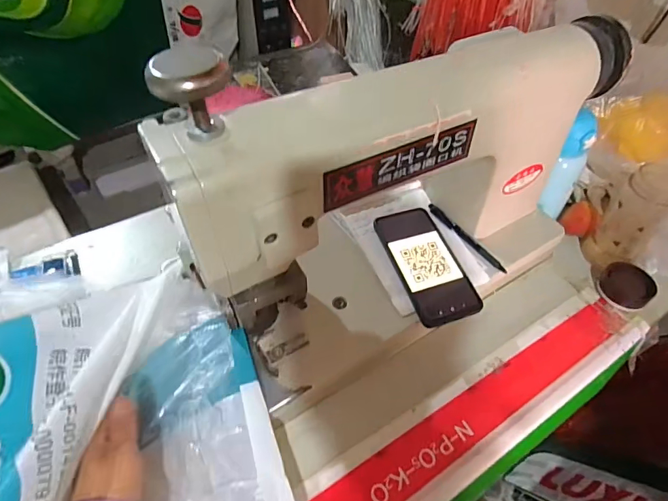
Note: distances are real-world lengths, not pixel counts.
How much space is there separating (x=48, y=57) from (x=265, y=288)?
1.31 meters

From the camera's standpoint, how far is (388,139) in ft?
1.16

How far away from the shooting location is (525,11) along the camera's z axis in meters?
0.87

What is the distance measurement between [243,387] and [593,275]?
491 mm

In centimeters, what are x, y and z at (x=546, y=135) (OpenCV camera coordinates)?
(25.4, -13.7, 49.5)

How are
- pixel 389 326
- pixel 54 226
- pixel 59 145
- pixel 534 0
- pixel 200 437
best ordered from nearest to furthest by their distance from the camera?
pixel 200 437, pixel 389 326, pixel 534 0, pixel 54 226, pixel 59 145

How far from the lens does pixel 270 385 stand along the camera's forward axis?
1.476ft

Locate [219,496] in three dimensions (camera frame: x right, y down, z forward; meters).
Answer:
(-0.100, 0.217, 0.398)

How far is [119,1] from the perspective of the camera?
128.4 centimetres

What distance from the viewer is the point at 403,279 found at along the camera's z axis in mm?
519

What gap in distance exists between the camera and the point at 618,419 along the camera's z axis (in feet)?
3.23

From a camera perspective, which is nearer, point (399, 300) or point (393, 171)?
point (393, 171)

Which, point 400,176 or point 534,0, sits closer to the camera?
point 400,176

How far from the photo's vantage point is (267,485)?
387 millimetres

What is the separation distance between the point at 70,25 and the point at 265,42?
1.973 ft

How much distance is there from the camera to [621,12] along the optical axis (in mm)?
796

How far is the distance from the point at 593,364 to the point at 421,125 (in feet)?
1.22

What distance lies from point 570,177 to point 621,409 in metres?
0.70

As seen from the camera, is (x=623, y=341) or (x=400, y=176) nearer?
(x=400, y=176)

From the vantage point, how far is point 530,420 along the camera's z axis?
0.48 meters

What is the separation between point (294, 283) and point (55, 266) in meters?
0.35

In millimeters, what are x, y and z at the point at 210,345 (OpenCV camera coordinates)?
(-132, 102, 481)

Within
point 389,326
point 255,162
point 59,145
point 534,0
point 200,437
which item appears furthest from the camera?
point 59,145
